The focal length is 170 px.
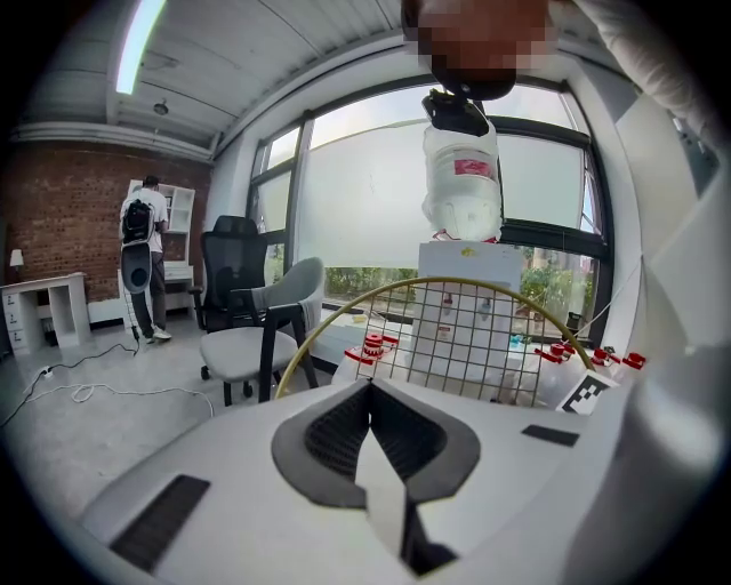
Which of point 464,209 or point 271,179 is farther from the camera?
point 271,179

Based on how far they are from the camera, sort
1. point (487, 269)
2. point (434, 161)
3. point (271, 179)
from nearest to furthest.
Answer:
1. point (487, 269)
2. point (434, 161)
3. point (271, 179)

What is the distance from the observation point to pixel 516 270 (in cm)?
38.6

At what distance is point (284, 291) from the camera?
83.1 cm

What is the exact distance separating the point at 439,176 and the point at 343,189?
3.672 ft

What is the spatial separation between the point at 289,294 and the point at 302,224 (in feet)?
3.577

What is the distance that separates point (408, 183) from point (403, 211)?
0.747 feet

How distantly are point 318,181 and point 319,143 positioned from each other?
1.568 feet

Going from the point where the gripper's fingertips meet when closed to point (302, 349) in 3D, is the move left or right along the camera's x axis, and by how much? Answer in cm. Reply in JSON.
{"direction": "left", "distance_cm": 13.6}

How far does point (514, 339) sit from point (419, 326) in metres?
0.799

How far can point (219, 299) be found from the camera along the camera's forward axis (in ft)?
3.307

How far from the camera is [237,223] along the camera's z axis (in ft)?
3.603

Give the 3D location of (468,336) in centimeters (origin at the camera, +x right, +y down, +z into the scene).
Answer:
(29.2, 12.5, 45.1)

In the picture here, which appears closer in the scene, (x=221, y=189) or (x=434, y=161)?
(x=434, y=161)

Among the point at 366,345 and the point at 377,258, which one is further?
the point at 377,258

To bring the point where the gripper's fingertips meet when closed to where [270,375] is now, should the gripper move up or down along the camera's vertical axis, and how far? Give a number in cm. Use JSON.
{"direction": "down", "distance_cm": 19.4}

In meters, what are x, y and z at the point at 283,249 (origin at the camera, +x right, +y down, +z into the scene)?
(-0.933, -0.487, 1.768)

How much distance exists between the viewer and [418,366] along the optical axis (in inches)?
20.38

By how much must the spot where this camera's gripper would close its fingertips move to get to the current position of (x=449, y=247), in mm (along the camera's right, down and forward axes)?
(223, -184, 343)

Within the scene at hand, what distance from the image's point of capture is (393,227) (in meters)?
1.230

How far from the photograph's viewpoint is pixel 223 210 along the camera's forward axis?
1.765 m

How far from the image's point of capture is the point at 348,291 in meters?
1.506

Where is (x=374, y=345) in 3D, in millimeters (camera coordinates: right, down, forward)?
(21, 179, 575)

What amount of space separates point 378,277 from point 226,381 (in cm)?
115.8

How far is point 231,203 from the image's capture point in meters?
1.712

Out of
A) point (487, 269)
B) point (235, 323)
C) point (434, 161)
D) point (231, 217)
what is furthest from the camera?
point (231, 217)

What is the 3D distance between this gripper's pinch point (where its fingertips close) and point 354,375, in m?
0.469
